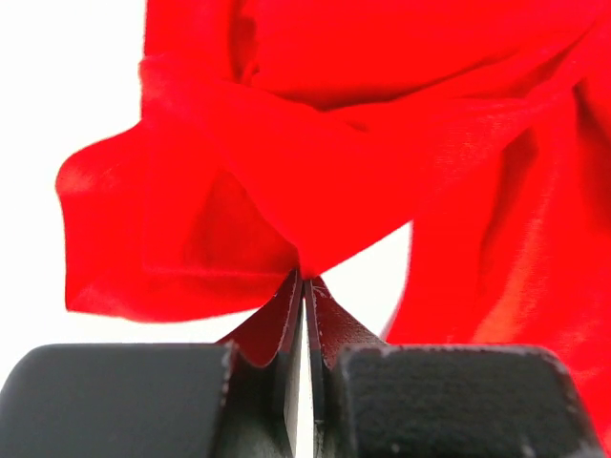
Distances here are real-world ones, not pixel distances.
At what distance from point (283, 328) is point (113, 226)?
0.358ft

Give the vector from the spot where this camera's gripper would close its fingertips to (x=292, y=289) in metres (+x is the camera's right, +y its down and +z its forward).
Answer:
(-0.003, 0.000, -0.031)

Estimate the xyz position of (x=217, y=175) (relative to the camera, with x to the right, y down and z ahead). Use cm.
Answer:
(-3.4, -2.3, 14.4)

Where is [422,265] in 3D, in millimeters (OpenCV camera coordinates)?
(45, 12, 146)

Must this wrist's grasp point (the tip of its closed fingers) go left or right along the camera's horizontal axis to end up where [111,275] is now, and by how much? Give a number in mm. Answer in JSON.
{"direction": "left", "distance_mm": 86}

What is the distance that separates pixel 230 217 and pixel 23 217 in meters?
0.107

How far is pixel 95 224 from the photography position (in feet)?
0.527

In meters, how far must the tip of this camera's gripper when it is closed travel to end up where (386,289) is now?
0.034

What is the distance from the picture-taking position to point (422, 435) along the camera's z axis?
29 millimetres

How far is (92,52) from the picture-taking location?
0.140m

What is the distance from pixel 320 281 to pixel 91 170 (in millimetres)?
104

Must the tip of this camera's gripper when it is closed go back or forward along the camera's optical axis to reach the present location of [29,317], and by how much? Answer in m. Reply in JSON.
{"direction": "forward", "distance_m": 0.049}

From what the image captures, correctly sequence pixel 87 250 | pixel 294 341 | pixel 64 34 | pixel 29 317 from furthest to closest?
pixel 29 317 → pixel 87 250 → pixel 64 34 → pixel 294 341

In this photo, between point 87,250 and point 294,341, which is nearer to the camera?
point 294,341

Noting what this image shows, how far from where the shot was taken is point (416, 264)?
0.146m

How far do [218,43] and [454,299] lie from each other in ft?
0.421

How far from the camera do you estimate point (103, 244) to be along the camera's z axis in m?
0.164

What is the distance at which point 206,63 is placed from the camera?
126 millimetres

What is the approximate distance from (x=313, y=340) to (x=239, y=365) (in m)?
0.048

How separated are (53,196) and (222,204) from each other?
0.082 meters

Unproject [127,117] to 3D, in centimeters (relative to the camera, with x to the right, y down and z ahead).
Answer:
(-7.0, -4.6, 14.6)

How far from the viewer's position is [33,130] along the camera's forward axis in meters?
0.157

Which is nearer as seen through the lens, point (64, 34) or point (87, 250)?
point (64, 34)

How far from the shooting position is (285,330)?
3.40 inches

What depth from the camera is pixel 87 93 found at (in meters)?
0.147

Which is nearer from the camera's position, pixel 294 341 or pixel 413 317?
pixel 294 341

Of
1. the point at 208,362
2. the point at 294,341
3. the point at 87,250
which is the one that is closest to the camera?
the point at 208,362
